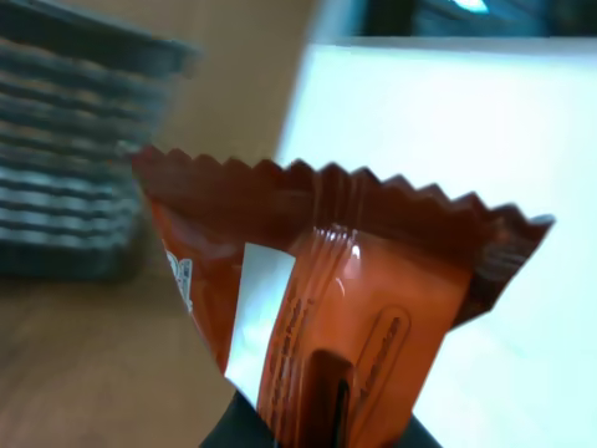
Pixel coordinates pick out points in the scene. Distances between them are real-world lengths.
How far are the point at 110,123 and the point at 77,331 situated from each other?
0.657 ft

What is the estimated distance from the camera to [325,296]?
0.228 feet

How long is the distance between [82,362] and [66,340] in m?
0.034

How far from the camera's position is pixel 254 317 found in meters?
0.075

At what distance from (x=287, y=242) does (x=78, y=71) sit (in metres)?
0.361

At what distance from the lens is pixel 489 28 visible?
47.5 centimetres

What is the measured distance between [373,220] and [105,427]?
0.324 metres

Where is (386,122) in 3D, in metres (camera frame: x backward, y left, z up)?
(-0.552, -0.121, 0.139)

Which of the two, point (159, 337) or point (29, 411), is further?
point (159, 337)

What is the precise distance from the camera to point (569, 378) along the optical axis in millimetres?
261

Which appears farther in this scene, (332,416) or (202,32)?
(202,32)

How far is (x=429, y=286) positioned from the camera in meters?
0.067

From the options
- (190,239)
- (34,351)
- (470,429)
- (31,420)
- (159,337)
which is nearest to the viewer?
(190,239)

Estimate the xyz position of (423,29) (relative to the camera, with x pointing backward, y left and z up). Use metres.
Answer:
(-0.602, -0.189, 0.295)

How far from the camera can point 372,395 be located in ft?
0.210

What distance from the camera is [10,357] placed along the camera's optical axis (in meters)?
0.340

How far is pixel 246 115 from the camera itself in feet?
2.686

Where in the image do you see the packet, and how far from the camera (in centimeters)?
[336,312], 6.8 centimeters
